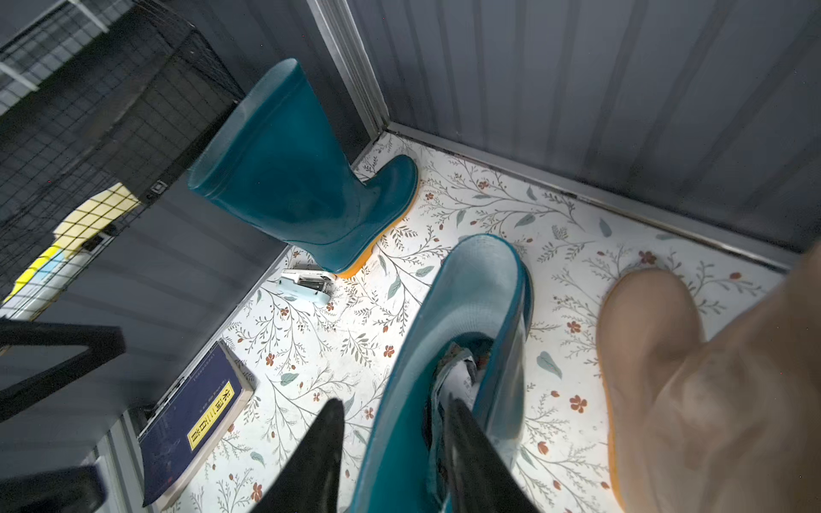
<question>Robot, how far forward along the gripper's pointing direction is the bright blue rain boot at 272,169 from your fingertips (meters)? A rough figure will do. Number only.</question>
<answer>0.25</answer>
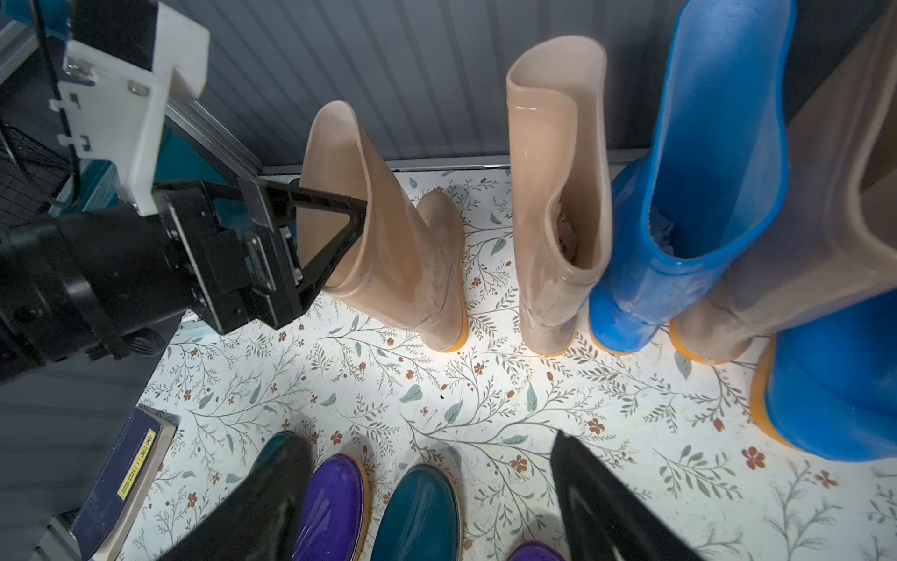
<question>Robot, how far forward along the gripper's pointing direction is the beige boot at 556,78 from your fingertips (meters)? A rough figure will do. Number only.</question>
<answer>0.16</answer>
